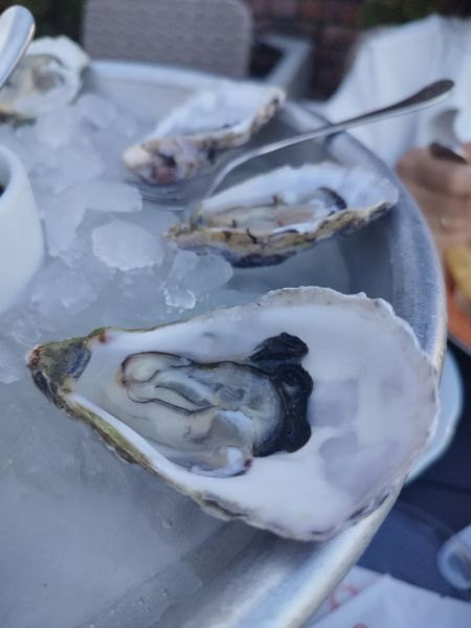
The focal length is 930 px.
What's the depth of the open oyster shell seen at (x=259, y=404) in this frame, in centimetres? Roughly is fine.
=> Depth: 22 cm.
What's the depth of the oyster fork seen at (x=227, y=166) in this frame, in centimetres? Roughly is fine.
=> Depth: 32 cm.
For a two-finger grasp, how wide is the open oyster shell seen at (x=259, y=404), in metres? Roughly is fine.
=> Roughly 0.05 m.
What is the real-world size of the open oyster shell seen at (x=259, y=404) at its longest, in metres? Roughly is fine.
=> close to 0.09 m
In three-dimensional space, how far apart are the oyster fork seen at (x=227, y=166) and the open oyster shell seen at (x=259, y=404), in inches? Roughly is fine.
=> 5 in
